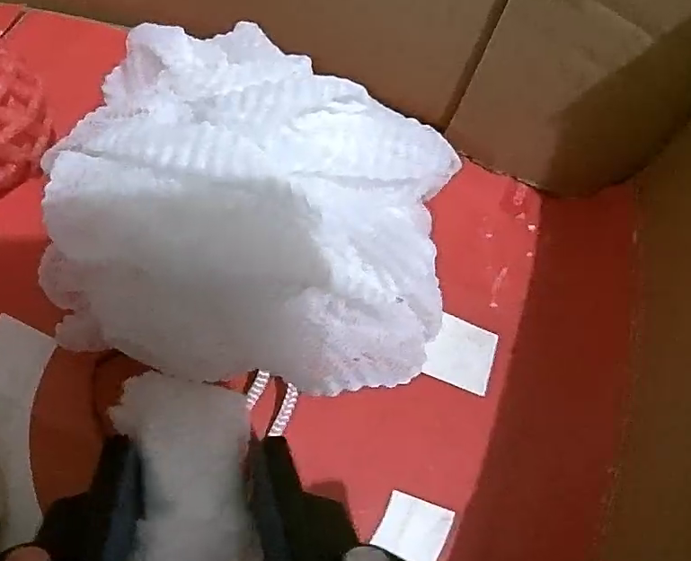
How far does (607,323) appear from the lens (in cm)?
15.7

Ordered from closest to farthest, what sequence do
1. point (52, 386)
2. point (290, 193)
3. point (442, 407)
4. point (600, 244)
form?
point (290, 193)
point (52, 386)
point (442, 407)
point (600, 244)

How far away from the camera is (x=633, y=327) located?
5.85 inches

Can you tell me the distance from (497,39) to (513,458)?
0.393ft

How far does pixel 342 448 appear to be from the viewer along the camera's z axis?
0.14m

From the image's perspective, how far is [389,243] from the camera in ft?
0.33

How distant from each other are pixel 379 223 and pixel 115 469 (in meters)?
0.07

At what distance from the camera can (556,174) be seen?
0.19 m

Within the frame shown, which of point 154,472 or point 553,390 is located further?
point 553,390

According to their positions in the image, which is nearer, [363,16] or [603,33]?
[603,33]

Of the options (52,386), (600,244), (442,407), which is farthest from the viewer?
(600,244)

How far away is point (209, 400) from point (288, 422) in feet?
0.10

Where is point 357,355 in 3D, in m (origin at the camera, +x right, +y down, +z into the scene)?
(0.002, 0.013, 0.101)

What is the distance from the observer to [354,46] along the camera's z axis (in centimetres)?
17.1

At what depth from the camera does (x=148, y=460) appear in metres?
0.11

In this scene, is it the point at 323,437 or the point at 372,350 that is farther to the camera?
the point at 323,437

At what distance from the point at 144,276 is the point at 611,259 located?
0.475 ft

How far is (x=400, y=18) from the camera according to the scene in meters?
0.16

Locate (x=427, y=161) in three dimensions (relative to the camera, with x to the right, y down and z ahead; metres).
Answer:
(0.017, -0.023, 0.107)

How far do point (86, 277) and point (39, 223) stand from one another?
2.32 inches

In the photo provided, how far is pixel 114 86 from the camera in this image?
0.12 metres

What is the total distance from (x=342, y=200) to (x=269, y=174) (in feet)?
0.05

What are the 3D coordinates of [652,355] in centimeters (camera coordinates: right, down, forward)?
(8.6, 1.8, 13.4)
